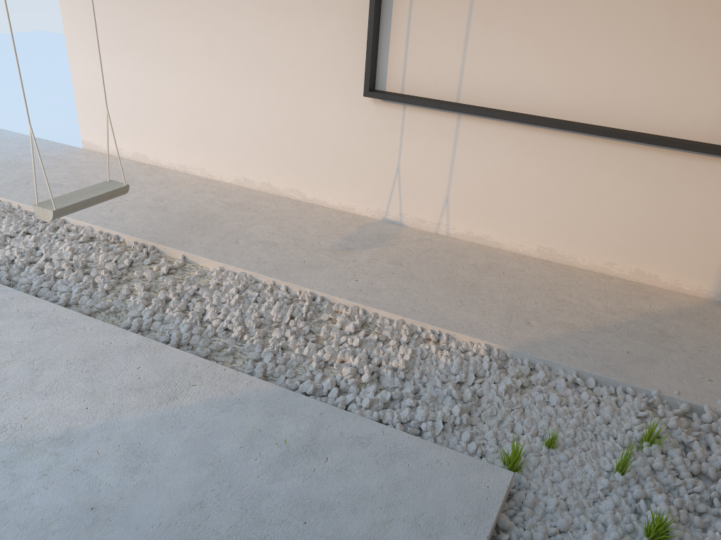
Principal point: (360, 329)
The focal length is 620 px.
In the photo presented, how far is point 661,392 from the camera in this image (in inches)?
99.9

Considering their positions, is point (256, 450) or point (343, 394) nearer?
point (256, 450)

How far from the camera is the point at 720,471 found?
7.17 feet

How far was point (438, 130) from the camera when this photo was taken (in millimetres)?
3566

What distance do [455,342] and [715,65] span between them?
1.74 meters

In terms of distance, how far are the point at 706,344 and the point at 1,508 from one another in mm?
2898

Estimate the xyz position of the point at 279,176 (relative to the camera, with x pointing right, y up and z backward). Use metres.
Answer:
(-0.54, 1.03, -4.19)

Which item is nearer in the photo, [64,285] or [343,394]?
[343,394]

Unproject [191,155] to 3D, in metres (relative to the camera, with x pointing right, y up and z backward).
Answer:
(-1.21, 1.24, -4.44)

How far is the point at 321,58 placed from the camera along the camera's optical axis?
3.69 m

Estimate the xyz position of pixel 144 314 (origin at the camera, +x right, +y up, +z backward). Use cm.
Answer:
(-99, 6, -284)

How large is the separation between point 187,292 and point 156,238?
648 mm

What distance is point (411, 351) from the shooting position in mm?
2678

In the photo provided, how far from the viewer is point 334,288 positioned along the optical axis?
3.13 m

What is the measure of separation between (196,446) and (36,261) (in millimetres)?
1882

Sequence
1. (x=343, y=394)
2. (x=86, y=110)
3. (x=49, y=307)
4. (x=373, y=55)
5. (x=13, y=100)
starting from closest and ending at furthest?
(x=343, y=394) < (x=49, y=307) < (x=373, y=55) < (x=86, y=110) < (x=13, y=100)

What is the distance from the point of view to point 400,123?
3.65 metres

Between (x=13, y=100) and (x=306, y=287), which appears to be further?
(x=13, y=100)

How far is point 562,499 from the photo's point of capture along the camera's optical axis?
2.02 metres

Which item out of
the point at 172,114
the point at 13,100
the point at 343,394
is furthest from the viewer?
the point at 13,100

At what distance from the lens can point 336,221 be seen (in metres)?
3.91

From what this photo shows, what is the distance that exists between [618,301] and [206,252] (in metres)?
2.20

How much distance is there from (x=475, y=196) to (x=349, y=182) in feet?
2.72
